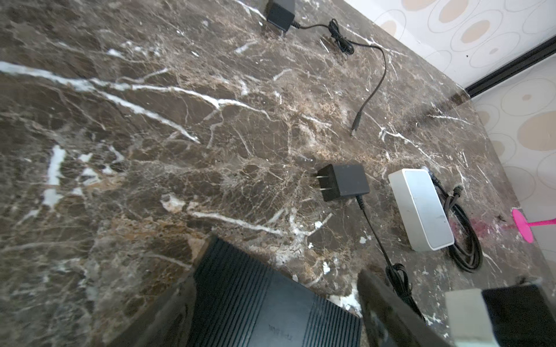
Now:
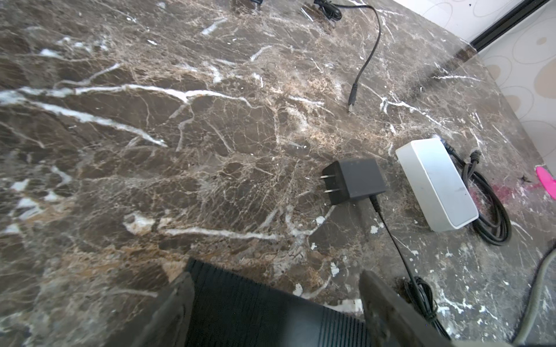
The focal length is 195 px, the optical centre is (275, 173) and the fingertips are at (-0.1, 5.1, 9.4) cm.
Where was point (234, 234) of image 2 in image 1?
[247, 224]
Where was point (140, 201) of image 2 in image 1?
[175, 185]
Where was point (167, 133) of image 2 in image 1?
[201, 132]
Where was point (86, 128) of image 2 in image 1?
[138, 119]
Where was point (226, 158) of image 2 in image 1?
[246, 160]
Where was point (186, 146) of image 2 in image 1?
[215, 145]
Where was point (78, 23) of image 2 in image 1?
[139, 31]
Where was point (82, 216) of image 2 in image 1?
[129, 189]
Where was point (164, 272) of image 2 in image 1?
[189, 246]
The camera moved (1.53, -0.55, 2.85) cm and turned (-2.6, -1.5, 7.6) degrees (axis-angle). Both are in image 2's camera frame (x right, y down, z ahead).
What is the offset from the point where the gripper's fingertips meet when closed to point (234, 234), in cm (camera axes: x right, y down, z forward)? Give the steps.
Same point in image 1: (247, 224)
Lens distortion: small
Corrected for the turn = (247, 224) rotated by (2.6, 1.5, -7.6) degrees = (259, 217)
Disparity in x = 259 − 234 = 25 px
Pixels from centre = 259 − 275 = -16 px
Depth = (focal length × move right − pixels from centre × move ahead) / disparity = (195 × 1.53 − (-16) × 2.85) / 25 = (298.35 − (-45.6)) / 25 = 343.95 / 25 = 13.8 cm
Right of the camera ≈ -2.9 cm
Down from the camera ≈ 4.0 cm
From the fingertips = (right, down, depth) − fingertips = (-2.9, 4.0, 13.8) − (-0.1, 5.1, 9.4) = (-2.8, -1.1, 4.4) cm
Between the fingers? no
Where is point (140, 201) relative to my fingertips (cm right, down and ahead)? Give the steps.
Same point in image 1: (175, 185)
Lens distortion: small
Corrected for the turn = (175, 185) rotated by (2.6, 1.5, -7.6) degrees = (183, 189)
Disparity in x = 183 − 140 = 43 px
Pixels from centre = 183 − 275 = -92 px
Depth = (focal length × move right − pixels from centre × move ahead) / disparity = (195 × 1.53 − (-92) × 2.85) / 43 = (298.35 − (-262.2)) / 43 = 560.55 / 43 = 13.0 cm
Right of the camera = (x − centre x) × depth / focal length = (140 − 275) × 13.0 / 195 = -9.0 cm
Down from the camera = (y − centre y) × depth / focal length = (201 − 173) × 13.0 / 195 = 1.9 cm
From the fingertips = (right, down, depth) − fingertips = (-9.0, 1.9, 13.0) − (-0.1, 5.1, 9.4) = (-8.9, -3.2, 3.6) cm
Between the fingers? no
